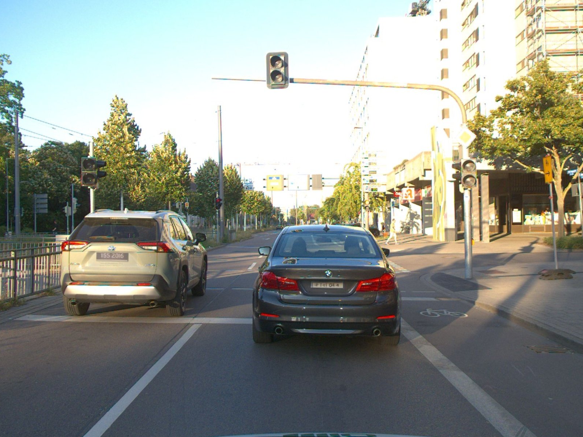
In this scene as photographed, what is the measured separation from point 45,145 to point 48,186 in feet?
18.3

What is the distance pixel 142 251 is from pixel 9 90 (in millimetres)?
66108

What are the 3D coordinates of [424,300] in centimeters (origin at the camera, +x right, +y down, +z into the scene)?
(263, 154, 1157)

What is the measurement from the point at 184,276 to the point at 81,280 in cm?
165

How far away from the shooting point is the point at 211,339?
7563 millimetres

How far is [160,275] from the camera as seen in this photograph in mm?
8629

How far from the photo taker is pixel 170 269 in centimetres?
883

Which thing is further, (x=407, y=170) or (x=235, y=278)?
(x=407, y=170)

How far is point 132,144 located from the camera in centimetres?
2514

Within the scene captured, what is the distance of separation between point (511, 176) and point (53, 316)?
4391 centimetres

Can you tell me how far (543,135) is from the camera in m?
31.6

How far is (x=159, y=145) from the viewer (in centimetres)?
3415

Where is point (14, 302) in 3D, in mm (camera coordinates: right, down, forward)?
(-4776, 1374, 10197)

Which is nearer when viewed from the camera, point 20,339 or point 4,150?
point 20,339

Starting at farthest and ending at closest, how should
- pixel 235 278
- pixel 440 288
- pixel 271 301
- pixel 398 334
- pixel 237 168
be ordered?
1. pixel 237 168
2. pixel 235 278
3. pixel 440 288
4. pixel 398 334
5. pixel 271 301

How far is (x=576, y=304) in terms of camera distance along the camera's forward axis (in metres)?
9.80

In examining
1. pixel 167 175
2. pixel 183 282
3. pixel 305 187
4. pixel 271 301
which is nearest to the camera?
pixel 271 301

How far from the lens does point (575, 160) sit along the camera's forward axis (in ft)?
118

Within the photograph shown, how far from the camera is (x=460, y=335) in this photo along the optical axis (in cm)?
814

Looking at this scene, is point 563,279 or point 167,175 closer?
point 563,279

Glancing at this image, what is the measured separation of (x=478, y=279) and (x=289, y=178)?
2374 inches

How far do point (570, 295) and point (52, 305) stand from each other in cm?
941

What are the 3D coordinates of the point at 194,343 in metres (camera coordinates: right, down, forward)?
(-1.22, 1.50, 7.41)
